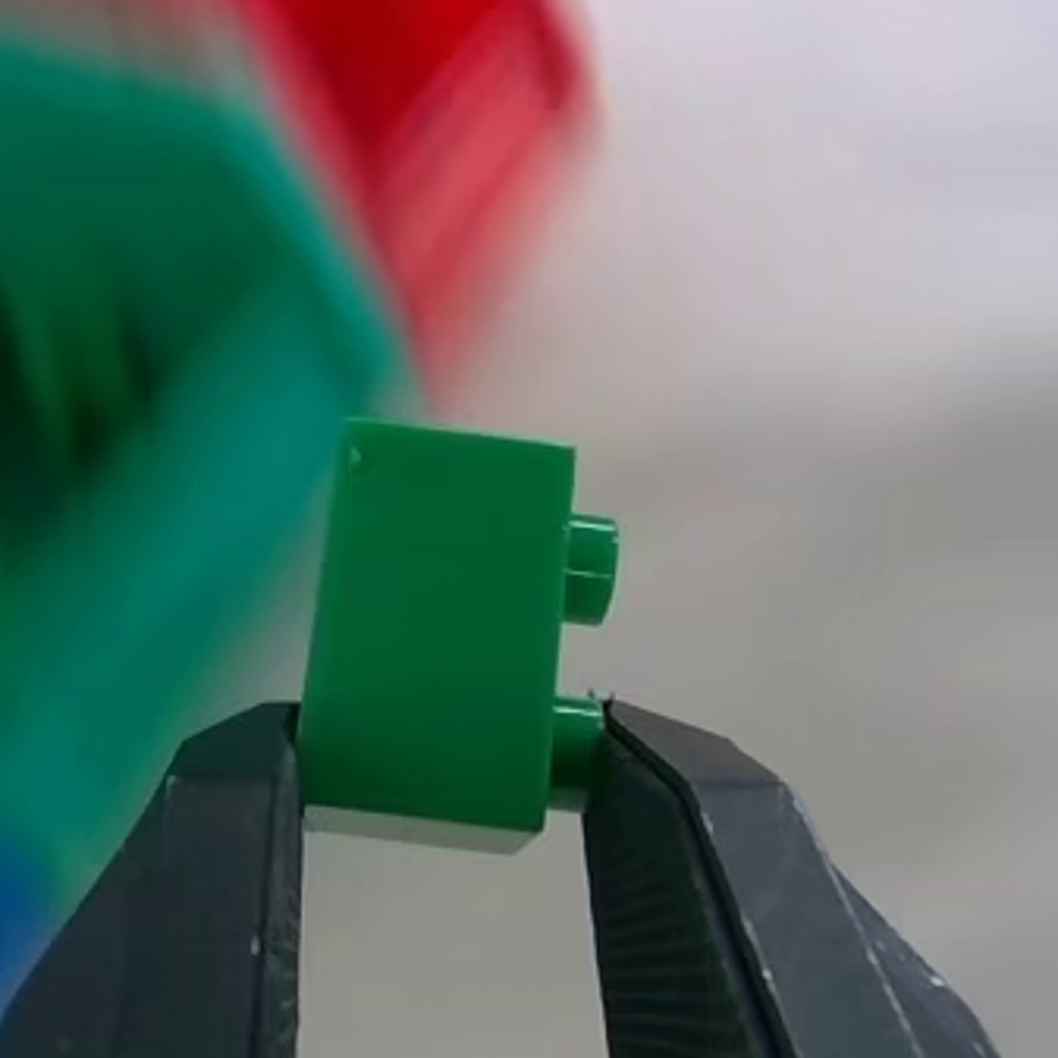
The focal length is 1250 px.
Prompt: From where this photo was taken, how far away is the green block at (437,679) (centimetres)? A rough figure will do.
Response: about 9 centimetres

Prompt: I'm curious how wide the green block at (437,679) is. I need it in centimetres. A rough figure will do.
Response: about 2 centimetres

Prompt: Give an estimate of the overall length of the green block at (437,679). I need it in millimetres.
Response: about 32 millimetres

